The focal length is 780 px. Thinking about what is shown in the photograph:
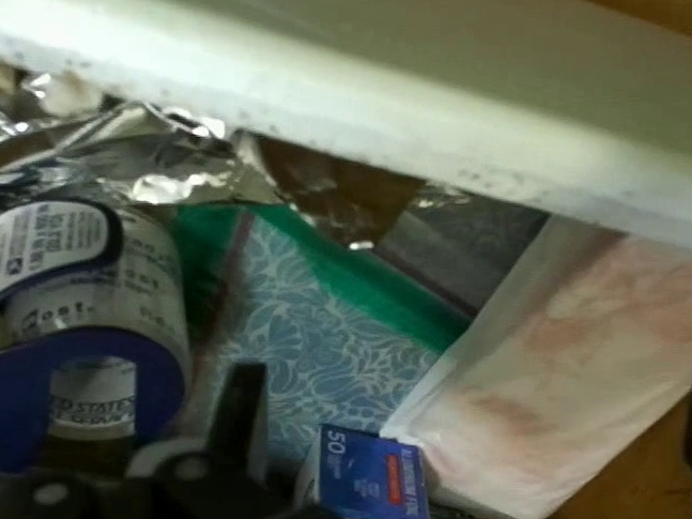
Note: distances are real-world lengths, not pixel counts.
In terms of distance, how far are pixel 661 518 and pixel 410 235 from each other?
0.126 m

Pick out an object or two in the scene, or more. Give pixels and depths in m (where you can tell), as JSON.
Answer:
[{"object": "blue patterned packet", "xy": [320, 334], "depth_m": 0.281}, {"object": "whitish wrapped pack", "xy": [577, 377], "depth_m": 0.265}, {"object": "open drawer", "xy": [384, 76]}, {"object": "blue aluminum foil box", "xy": [370, 482], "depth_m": 0.291}]

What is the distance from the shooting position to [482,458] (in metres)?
0.297

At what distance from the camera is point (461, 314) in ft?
0.908

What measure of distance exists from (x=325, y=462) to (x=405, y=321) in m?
0.063

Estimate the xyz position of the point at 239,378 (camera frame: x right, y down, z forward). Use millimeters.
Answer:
(-20, 22, 145)

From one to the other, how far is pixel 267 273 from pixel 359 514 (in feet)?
0.309

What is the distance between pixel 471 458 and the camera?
0.983 feet

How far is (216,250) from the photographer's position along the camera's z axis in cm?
25.7

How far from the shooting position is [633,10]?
95.4 centimetres

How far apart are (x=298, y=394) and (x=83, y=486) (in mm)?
191

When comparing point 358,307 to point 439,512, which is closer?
point 358,307

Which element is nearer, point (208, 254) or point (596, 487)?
point (208, 254)

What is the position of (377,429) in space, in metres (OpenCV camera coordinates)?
(0.012, 0.068, 0.312)

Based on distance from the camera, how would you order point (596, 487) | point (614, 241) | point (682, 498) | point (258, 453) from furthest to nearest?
1. point (596, 487)
2. point (682, 498)
3. point (614, 241)
4. point (258, 453)

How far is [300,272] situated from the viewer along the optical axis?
264 millimetres

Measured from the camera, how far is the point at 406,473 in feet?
0.986

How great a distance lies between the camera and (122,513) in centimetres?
11.0
